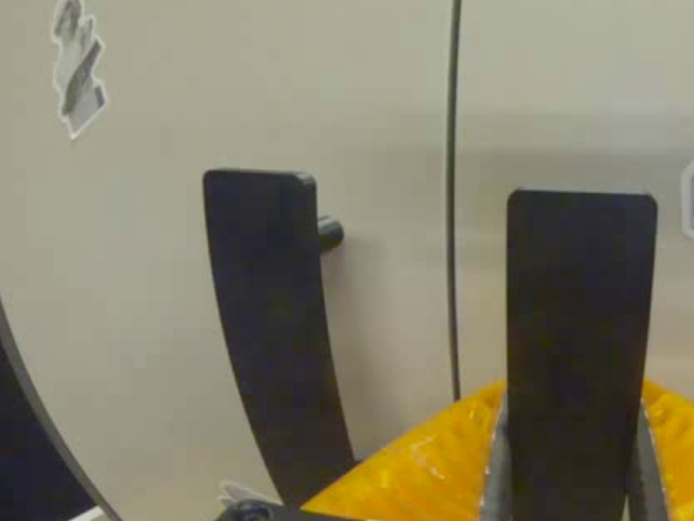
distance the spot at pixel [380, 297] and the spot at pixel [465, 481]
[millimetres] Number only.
76
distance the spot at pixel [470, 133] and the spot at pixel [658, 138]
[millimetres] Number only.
49
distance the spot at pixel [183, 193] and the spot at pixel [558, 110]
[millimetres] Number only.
124
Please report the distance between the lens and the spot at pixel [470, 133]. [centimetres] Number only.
13.3
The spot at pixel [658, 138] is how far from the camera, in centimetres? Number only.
11.2
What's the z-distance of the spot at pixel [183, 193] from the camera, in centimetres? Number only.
17.6
